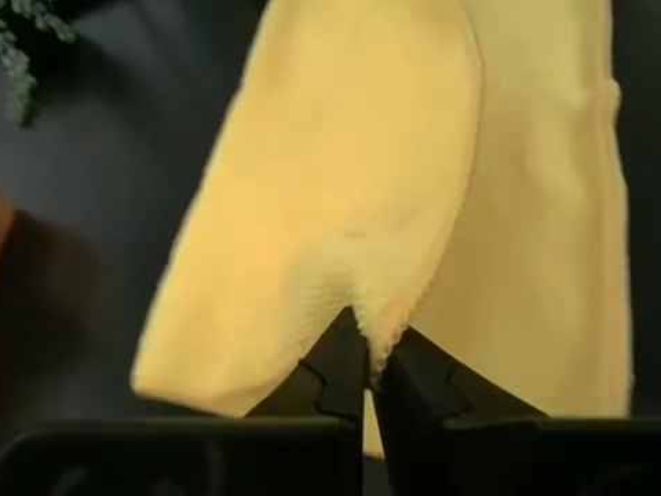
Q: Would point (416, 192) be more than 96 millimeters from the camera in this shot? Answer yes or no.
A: yes
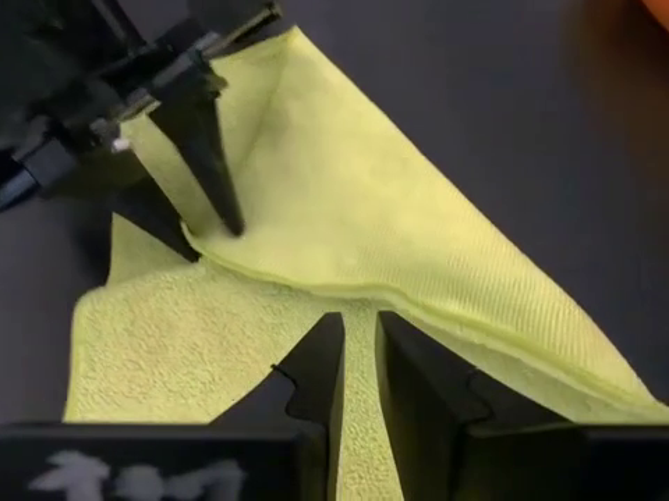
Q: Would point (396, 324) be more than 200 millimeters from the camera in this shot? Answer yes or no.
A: no
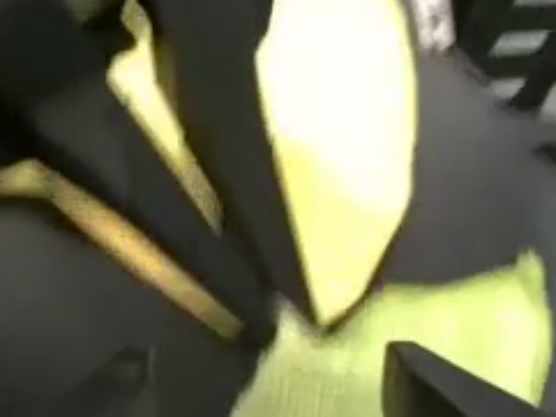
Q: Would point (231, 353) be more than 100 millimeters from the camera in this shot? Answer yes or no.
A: yes
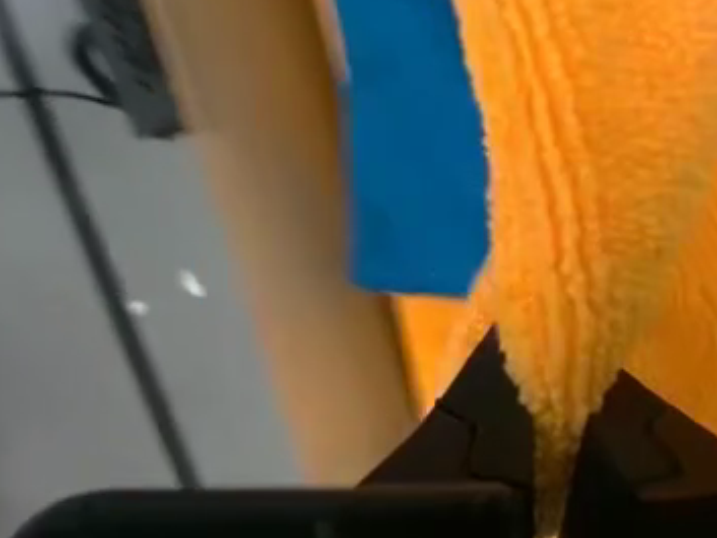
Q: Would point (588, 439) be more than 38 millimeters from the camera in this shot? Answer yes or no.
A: yes
